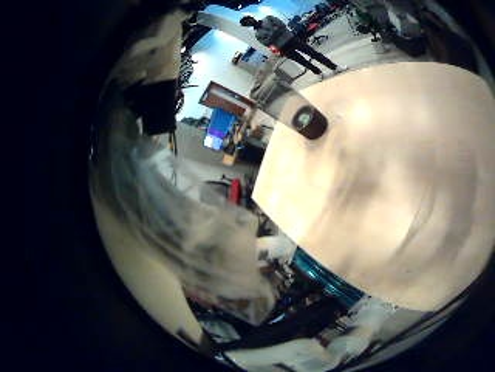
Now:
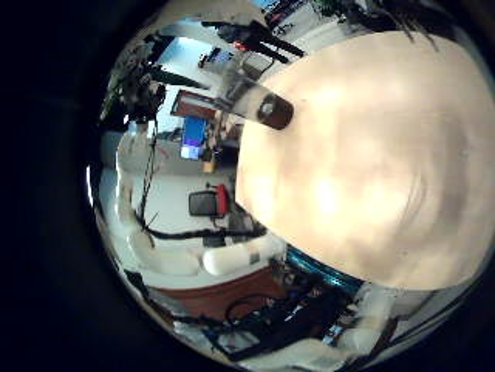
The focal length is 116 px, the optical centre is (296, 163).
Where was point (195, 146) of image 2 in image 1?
[219, 138]
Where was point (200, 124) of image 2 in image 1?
[227, 118]
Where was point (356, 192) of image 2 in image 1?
[374, 208]
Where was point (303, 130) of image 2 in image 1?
[334, 144]
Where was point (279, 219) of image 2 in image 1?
[294, 222]
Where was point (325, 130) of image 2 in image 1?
[354, 148]
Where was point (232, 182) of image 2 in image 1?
[248, 178]
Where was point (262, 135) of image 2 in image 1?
[291, 141]
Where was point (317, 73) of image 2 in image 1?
[353, 93]
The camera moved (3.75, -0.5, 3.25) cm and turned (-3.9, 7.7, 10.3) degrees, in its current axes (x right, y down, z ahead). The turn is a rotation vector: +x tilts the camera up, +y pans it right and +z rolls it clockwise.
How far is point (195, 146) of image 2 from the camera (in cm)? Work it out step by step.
In image 1: (219, 138)
Lens distortion: too large to triangulate
Estimated depth: about 146.6 cm
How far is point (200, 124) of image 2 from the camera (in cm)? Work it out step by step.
In image 1: (227, 118)
Lens distortion: too large to triangulate
Estimated depth: about 138.2 cm
